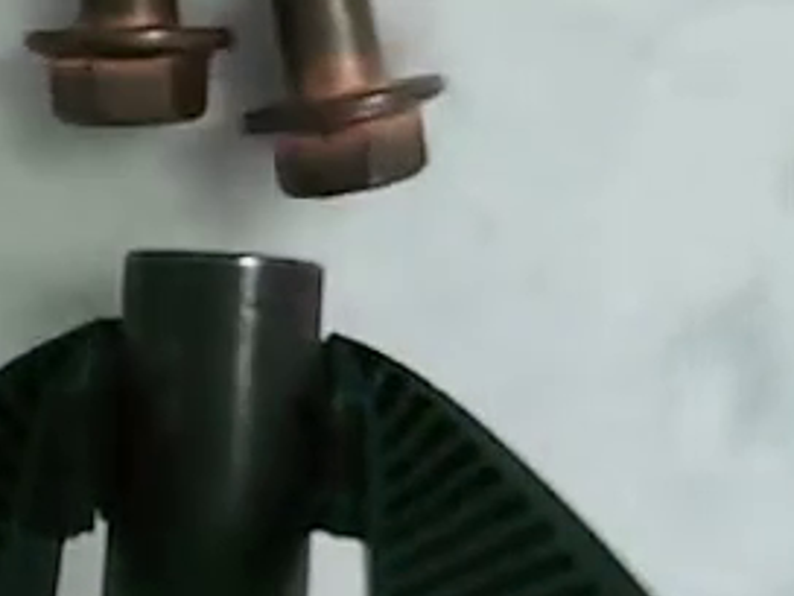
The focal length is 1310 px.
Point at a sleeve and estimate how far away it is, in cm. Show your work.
Position in the image: (205, 518)
Edges: (119, 456), (320, 471)
Apparent size = sqrt((320 - 119)^2 + (471 - 456)^2) = 202 px
Actual size ≈ 1.8 cm
Depth = focal length * actual size / apparent size = 1310 * 1.8 / 202 = 11.7 cm
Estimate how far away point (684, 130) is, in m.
0.144
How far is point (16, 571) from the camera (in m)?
0.097
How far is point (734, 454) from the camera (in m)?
0.148
